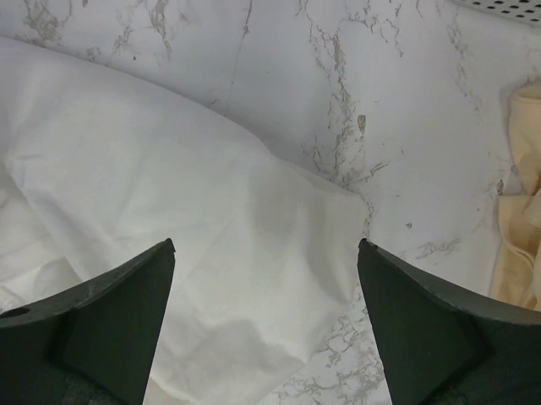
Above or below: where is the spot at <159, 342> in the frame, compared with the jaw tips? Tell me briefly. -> The spot at <159, 342> appears below the jaw tips in the frame.
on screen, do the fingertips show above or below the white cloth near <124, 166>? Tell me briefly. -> In the photo, the fingertips are below the white cloth near <124, 166>.
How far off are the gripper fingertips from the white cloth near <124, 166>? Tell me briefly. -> Around 14.6 cm, I'd say.
